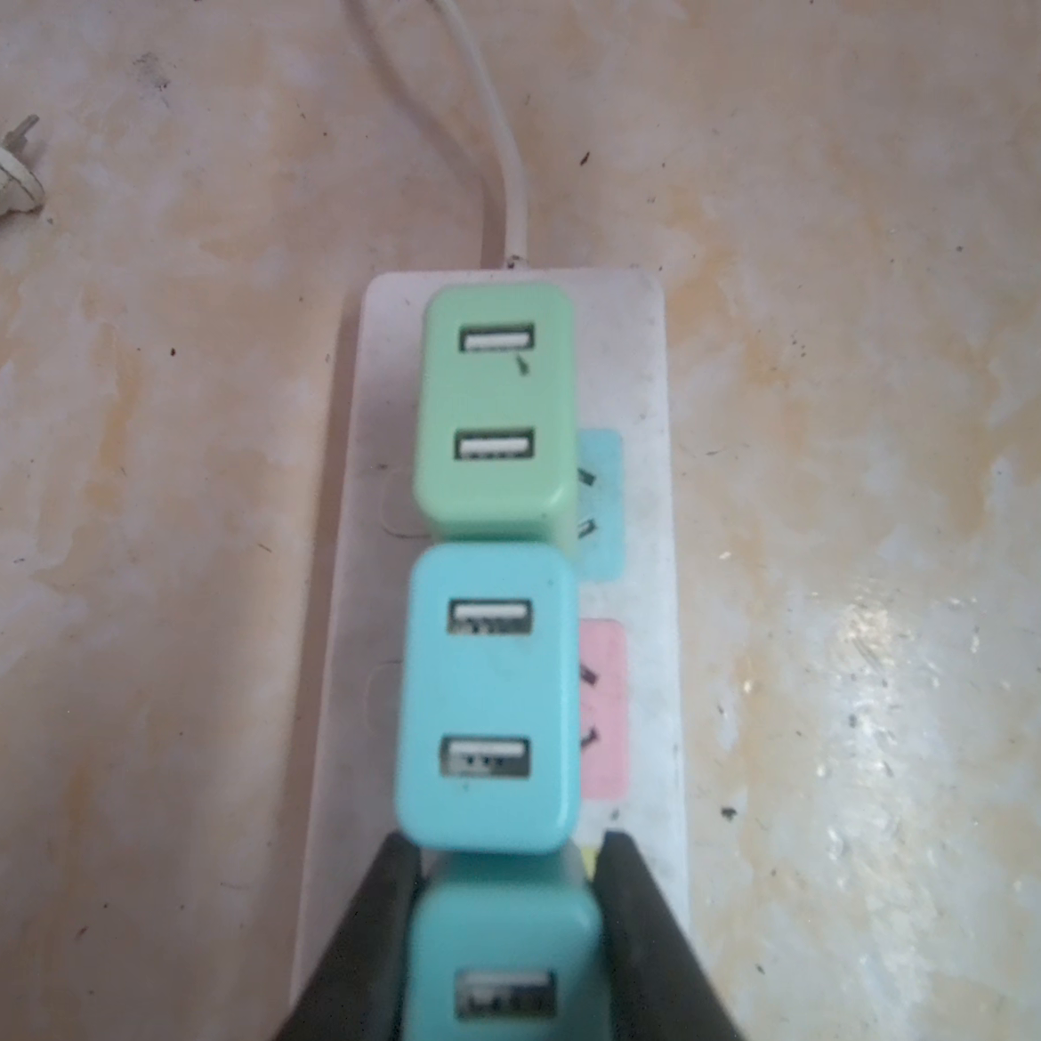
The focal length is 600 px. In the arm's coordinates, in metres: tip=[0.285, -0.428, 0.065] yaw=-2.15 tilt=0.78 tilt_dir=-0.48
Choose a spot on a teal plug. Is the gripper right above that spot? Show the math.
Teal plug: at (504, 936)
Spot straight below the gripper: (505, 866)
Offset right in the picture ≈ 0.002 m
Offset up in the picture ≈ -0.003 m
Picture right, in the arm's axes = (cos(yaw), sin(yaw)) = (cos(-2.15), sin(-2.15)) = (-0.547, -0.837)
Picture up, in the arm's axes = (-sin(yaw), cos(yaw)) = (0.837, -0.547)
Move = offset right × picture right + offset up × picture up = 0.002 × (-0.547, -0.837) + (-0.003) × (0.837, -0.547) = (-0.004, 0.000) m
Target = tip + move = (0.285, -0.428) + (-0.004, 0.000) = (0.281, -0.428) m
Length of the move = √((-0.004)² + 0.000²) = 0.004 m
Lined up (within 0.02 m)? 0.004 < 0.02, so yes
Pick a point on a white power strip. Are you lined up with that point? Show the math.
White power strip: at (634, 784)
Spot straight below the gripper: (505, 866)
Offset right in the picture ≈ 0.024 m
Offset up in the picture ≈ 0.009 m
Picture right, in the arm's axes = (cos(yaw), sin(yaw)) = (cos(-2.15), sin(-2.15)) = (-0.547, -0.837)
Picture up, in the arm's axes = (-sin(yaw), cos(yaw)) = (0.837, -0.547)
Move = offset right × picture right + offset up × picture up = 0.024 × (-0.547, -0.837) + 0.009 × (0.837, -0.547) = (-0.006, -0.025) m
Target = tip + move = (0.285, -0.428) + (-0.006, -0.025) = (0.279, -0.453) m
Length of the move = √((-0.006)² + (-0.025)²) = 0.026 m
Lined up (within 0.02 m)? 0.026 ≥ 0.02, so no
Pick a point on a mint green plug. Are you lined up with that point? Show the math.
Mint green plug: at (498, 387)
Spot straight below the gripper: (505, 866)
Offset right in the picture ≈ 0.001 m
Offset up in the picture ≈ 0.068 m
Picture right, in the arm's axes = (cos(yaw), sin(yaw)) = (cos(-2.15), sin(-2.15)) = (-0.547, -0.837)
Picture up, in the arm's axes = (-sin(yaw), cos(yaw)) = (0.837, -0.547)
Move = offset right × picture right + offset up × picture up = 0.001 × (-0.547, -0.837) + 0.068 × (0.837, -0.547) = (0.056, -0.038) m
Target = tip + move = (0.285, -0.428) + (0.056, -0.038) = (0.341, -0.466) m
Length of the move = √(0.056² + (-0.038)²) = 0.068 m
Lined up (within 0.02 m)? 0.068 ≥ 0.02, so no
